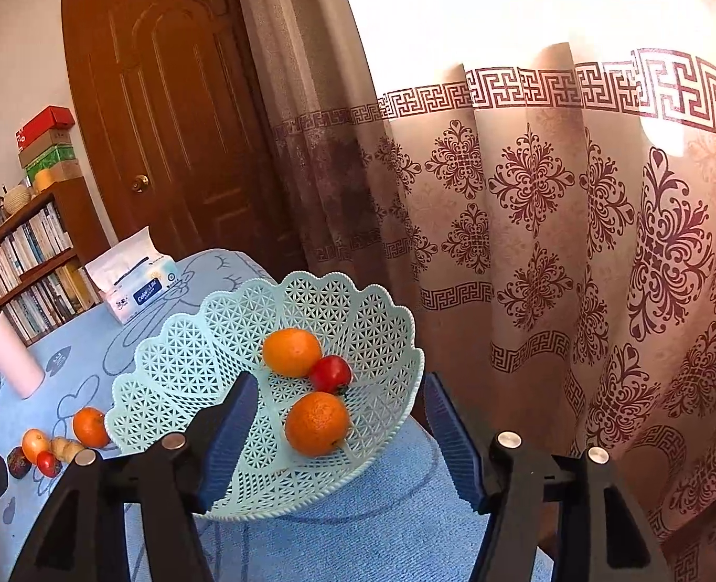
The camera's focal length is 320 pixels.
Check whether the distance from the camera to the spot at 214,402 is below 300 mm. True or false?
True
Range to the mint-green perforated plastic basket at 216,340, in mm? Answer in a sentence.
The estimated depth of the mint-green perforated plastic basket at 216,340 from the camera is 263 mm.
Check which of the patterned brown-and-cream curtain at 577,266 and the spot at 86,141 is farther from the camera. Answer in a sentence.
Seen from the camera, of the patterned brown-and-cream curtain at 577,266 and the spot at 86,141 the further one is the spot at 86,141.
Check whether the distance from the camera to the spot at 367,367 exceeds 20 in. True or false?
False
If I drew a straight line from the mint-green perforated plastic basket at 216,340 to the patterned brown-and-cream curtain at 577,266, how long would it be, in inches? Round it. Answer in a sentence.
The patterned brown-and-cream curtain at 577,266 lies at a distance from the mint-green perforated plastic basket at 216,340 of about 18 in.
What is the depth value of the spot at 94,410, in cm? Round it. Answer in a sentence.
The spot at 94,410 is at a depth of 20 cm.
